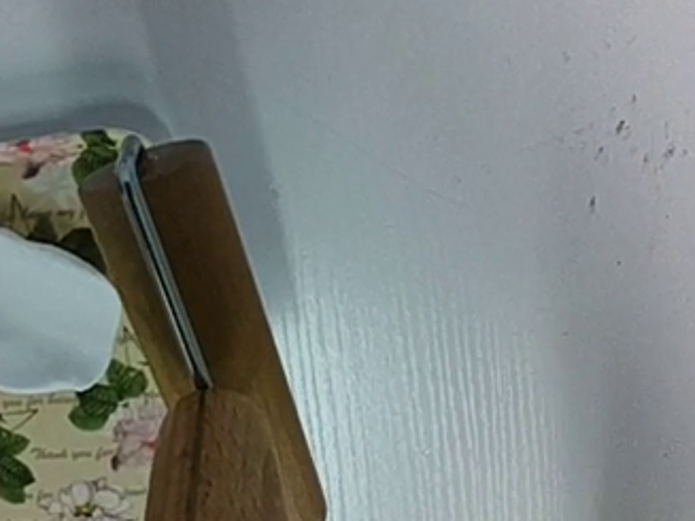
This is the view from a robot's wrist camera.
[request] For this image, determine the depth of the rolling pin near (228,305).
[reply] Estimated at 15.0 cm.
[request] How distant is the rolling pin near (228,305) from the surface at (107,35)?
[reply] About 15.8 cm apart.
[request] What's the spatial distance between the surface at (100,481) and the surface at (613,1)?
[reply] Approximately 29.1 cm.
[request] Let me check the distance from the surface at (415,243) to the surface at (449,196).
[reply] It comes to 2.3 cm.
[request] What distance separates the surface at (100,481) from the camera?
[reply] Estimated at 28.5 cm.
[request] what is distance of the surface at (107,35) to the camera
[reply] The depth is 25.8 cm.
[request] Tell me the distance from the viewpoint to the surface at (449,196).
[reply] 28.4 cm.
[request] Work out how far the surface at (600,443) is from the camera's viewpoint.
[reply] The surface at (600,443) sits about 31.1 cm away.
